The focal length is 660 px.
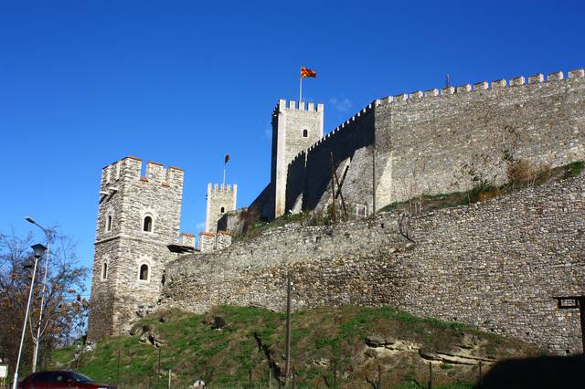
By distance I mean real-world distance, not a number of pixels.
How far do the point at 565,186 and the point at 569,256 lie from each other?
249 cm

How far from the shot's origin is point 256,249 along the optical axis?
3209 centimetres

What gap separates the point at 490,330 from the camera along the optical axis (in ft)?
74.2

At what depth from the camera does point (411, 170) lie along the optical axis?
40.3m

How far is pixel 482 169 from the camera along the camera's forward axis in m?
37.3

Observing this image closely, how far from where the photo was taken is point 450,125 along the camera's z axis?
39.6 meters

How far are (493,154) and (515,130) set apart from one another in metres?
1.79

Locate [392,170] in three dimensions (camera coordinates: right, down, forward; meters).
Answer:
(6.28, -1.52, 41.16)

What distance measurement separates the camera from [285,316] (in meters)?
29.0

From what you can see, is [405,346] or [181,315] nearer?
[405,346]

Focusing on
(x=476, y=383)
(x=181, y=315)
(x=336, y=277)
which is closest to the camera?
(x=476, y=383)

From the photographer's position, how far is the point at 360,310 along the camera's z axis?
87.4 ft

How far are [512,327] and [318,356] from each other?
681 centimetres

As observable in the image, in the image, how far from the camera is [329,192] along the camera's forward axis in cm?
4556

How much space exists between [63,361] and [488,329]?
2198cm

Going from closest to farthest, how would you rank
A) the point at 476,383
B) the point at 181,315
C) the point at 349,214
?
1. the point at 476,383
2. the point at 181,315
3. the point at 349,214

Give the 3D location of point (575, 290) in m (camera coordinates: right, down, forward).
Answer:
(9.18, 3.13, 21.30)

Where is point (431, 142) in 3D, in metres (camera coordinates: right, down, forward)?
(8.53, -3.16, 40.16)

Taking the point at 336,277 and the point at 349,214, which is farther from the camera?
the point at 349,214

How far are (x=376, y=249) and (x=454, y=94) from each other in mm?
16554

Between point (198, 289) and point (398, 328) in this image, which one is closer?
point (398, 328)

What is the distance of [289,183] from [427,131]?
22004 mm

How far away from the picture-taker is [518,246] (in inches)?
907
